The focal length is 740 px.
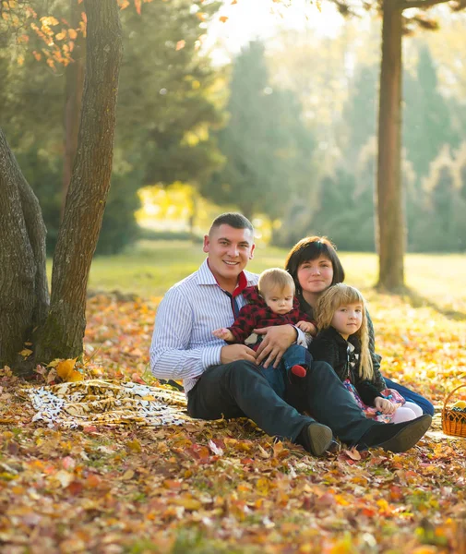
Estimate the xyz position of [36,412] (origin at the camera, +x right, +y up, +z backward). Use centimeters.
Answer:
(-133, -91, -498)

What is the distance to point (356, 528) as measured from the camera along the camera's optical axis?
3248 mm

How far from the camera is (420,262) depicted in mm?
29688

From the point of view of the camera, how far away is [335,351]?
193 inches

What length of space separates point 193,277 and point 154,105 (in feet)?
36.2

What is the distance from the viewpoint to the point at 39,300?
6.20 metres

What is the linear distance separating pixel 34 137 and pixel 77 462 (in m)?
11.4

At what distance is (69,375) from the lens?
18.8 ft

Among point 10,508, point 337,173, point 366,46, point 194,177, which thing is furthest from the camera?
point 366,46

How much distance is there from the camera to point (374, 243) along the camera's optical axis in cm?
4069

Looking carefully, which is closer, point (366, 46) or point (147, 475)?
point (147, 475)

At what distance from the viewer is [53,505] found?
3229 millimetres

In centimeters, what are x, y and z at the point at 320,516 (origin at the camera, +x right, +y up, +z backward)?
(40, -110, -340)

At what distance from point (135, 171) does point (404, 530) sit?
23097 millimetres

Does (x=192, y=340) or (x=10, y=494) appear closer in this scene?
(x=10, y=494)

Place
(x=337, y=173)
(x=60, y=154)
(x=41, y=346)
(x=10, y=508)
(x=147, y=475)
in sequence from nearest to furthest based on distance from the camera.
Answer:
(x=10, y=508)
(x=147, y=475)
(x=41, y=346)
(x=60, y=154)
(x=337, y=173)

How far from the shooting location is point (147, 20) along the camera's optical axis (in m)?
13.3

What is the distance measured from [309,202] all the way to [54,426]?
37.1 meters

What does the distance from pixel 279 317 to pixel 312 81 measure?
58.5 meters

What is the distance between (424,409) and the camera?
17.7 feet

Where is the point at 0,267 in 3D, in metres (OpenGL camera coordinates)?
(-1.86, 0.08, -5.89)

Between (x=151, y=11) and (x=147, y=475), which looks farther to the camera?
(x=151, y=11)

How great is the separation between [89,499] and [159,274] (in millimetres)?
16314
